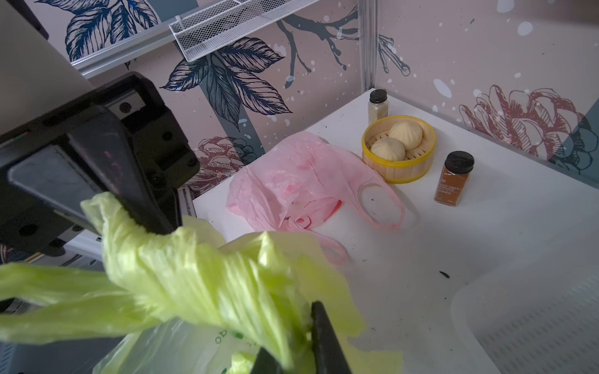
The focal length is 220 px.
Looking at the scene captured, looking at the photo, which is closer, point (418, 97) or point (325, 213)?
point (325, 213)

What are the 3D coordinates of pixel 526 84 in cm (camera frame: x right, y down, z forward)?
(48.2, -20.4, 47.5)

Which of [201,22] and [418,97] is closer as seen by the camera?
[201,22]

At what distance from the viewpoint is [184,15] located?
474 mm

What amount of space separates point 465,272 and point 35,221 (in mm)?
519

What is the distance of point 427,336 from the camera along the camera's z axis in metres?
0.350

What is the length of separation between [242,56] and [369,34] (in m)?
0.421

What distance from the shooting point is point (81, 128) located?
0.106m

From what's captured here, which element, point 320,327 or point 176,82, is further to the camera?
point 176,82

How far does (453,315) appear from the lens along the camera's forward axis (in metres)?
0.275

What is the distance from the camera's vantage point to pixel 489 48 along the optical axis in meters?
0.500

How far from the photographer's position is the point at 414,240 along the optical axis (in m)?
0.442

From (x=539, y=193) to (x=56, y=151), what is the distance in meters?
0.671

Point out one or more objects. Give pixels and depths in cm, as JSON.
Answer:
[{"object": "brown spice jar", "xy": [455, 181], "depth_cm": 41.6}]

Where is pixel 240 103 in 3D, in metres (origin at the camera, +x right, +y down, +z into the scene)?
(-0.175, -0.233, 0.662)

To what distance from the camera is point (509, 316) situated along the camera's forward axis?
1.104 ft

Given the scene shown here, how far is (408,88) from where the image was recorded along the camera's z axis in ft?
2.377

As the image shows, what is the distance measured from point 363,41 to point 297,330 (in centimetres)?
85.7
